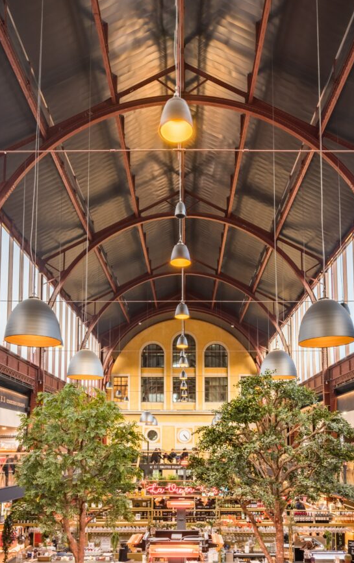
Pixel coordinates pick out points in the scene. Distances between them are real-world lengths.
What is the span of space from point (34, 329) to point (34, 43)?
6.93 metres

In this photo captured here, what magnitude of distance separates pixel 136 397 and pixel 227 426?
27.6 meters

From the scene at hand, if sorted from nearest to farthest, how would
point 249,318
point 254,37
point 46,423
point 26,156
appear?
1. point 46,423
2. point 254,37
3. point 26,156
4. point 249,318

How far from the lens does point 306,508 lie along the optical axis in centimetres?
1826

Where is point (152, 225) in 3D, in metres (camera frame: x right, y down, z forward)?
(-0.92, -2.13, 23.82)

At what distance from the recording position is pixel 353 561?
1283 cm

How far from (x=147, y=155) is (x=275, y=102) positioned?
5.32 meters

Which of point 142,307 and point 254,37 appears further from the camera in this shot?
point 142,307

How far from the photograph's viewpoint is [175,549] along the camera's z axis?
6401mm

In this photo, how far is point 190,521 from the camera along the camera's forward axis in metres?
18.6

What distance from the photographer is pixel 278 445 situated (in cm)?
881

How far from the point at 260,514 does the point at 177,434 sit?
18639 mm

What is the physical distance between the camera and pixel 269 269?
2440 centimetres

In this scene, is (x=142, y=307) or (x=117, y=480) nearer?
(x=117, y=480)

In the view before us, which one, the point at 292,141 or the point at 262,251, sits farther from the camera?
the point at 262,251

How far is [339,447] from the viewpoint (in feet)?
27.6

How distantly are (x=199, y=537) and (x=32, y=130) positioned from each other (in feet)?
32.6

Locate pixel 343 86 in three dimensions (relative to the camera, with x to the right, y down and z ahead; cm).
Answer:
(295, -345, 1107)

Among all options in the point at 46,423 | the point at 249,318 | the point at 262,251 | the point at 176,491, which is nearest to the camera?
the point at 46,423

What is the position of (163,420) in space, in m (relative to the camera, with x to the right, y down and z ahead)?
(-0.78, 7.99, 35.61)

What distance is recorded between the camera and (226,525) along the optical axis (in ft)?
46.6

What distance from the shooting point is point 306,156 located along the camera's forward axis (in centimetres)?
1442

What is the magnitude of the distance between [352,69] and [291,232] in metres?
9.05
